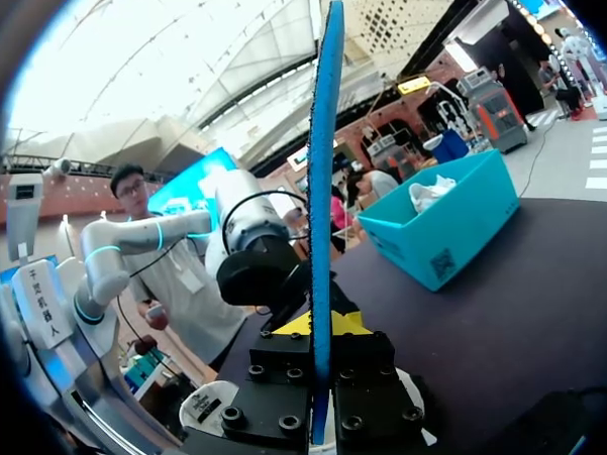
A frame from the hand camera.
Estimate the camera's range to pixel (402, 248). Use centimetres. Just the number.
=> 36.1
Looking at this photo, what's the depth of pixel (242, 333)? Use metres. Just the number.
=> 0.766
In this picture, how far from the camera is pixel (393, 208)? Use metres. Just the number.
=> 0.645
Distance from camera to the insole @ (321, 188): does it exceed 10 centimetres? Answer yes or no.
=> No
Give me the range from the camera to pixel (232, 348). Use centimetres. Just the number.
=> 67.1
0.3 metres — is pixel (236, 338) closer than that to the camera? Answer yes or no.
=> No
